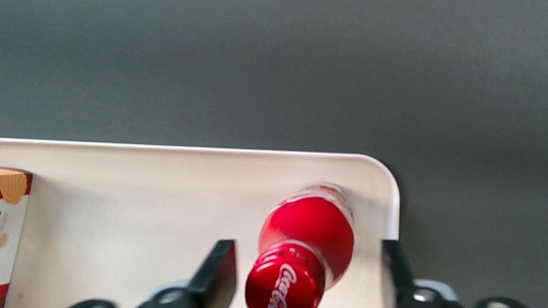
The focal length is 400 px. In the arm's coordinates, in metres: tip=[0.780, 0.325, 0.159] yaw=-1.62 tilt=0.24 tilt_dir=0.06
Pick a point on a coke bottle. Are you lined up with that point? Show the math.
Coke bottle: pixel (301, 256)
Going straight down, the gripper lands at: (303, 257)
Offset right in the picture ≈ 0.001 m
Offset up in the picture ≈ 0.004 m
Picture right, in the arm's axes = (cos(yaw), sin(yaw)) = (cos(-1.62), sin(-1.62)) = (-0.049, -0.999)
Picture up, in the arm's axes = (-sin(yaw), cos(yaw)) = (0.999, -0.049)
Move = offset right × picture right + offset up × picture up = 0.001 × (-0.049, -0.999) + 0.004 × (0.999, -0.049) = (0.004, -0.001) m
New position = tip + move = (0.780, 0.325) + (0.004, -0.001) = (0.784, 0.324) m
Length of the move = √(0.004² + (-0.001)²) = 0.004 m
Lined up (within 0.02 m)? 0.004 < 0.02, so yes
